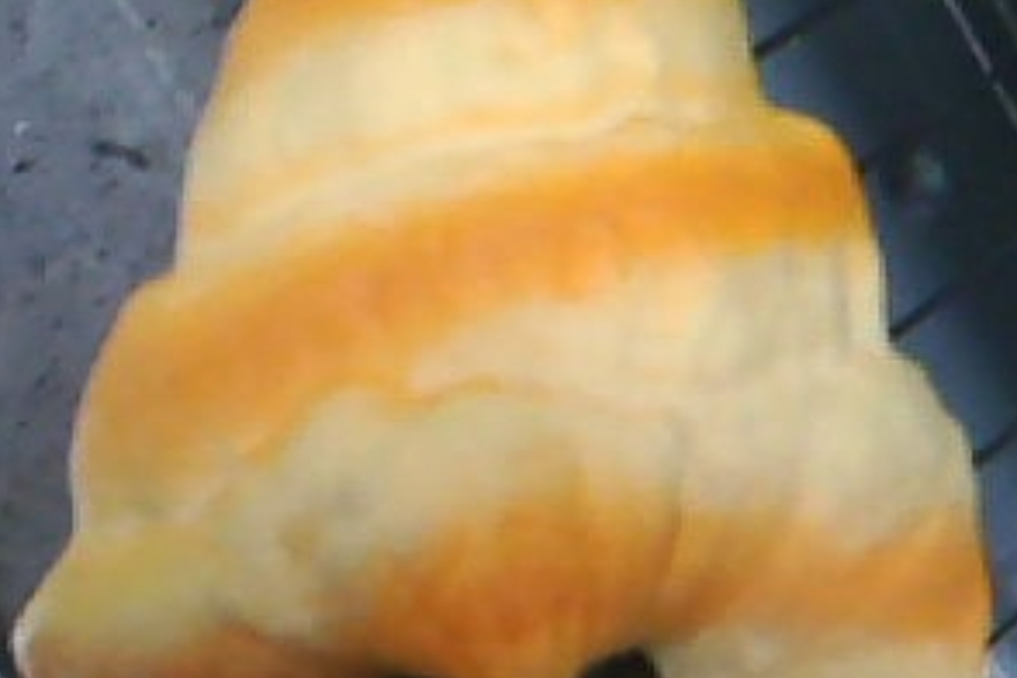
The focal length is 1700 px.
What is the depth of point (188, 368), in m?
0.12
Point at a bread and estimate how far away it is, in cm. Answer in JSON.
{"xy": [506, 385], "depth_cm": 11.5}
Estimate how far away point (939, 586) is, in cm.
13.2
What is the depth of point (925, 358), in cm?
33.5
